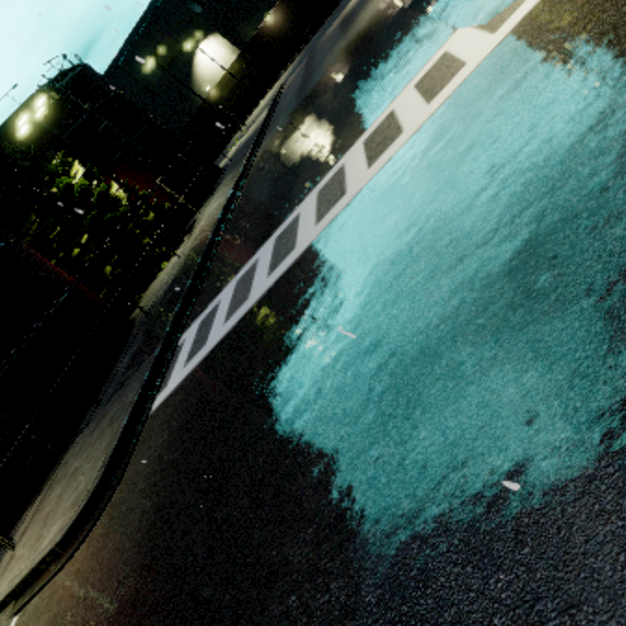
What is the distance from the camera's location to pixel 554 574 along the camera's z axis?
3139mm

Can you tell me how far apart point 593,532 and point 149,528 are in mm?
6312

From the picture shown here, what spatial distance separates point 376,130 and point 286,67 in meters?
55.3

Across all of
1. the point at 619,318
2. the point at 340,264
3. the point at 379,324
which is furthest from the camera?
the point at 340,264

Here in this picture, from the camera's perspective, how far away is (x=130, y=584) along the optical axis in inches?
292

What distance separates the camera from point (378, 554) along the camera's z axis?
421 cm

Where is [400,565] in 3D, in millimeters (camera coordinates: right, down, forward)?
(500, 1494, 3986)

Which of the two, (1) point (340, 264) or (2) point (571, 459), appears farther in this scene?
(1) point (340, 264)

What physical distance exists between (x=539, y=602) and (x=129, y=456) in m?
9.35

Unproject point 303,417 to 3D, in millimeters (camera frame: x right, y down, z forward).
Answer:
(-126, 1017, 6326)

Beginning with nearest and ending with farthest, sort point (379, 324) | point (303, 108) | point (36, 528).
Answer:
1. point (379, 324)
2. point (36, 528)
3. point (303, 108)

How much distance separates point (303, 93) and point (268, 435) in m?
25.2

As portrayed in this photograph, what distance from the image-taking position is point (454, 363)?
4.76 metres

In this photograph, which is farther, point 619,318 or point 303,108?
point 303,108

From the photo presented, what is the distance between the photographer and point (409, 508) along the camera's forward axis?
4221mm

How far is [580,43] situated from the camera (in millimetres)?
6287

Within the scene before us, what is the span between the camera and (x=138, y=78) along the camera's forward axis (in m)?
62.6

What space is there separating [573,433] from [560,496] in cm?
35

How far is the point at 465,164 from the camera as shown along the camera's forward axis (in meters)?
6.84

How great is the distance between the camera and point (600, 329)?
3.77m

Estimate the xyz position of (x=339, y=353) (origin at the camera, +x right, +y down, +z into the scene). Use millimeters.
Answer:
(248, 395, 6547)

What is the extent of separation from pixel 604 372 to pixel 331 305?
4.27 m

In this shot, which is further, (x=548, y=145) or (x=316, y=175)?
(x=316, y=175)
